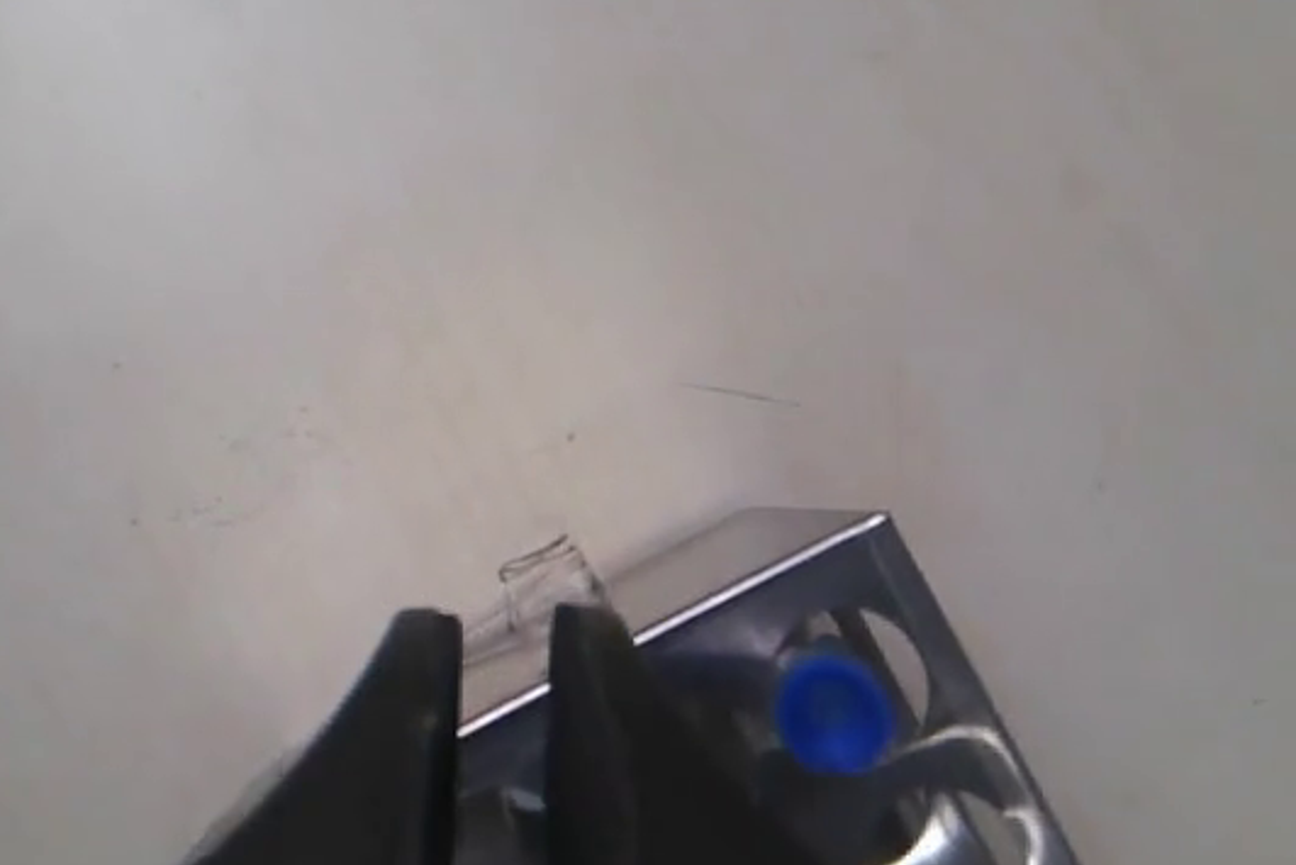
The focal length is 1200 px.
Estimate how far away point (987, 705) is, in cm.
16.3
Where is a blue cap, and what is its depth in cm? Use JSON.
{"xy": [834, 712], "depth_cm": 12.8}
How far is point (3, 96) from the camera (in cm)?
26.4
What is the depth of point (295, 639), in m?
0.247
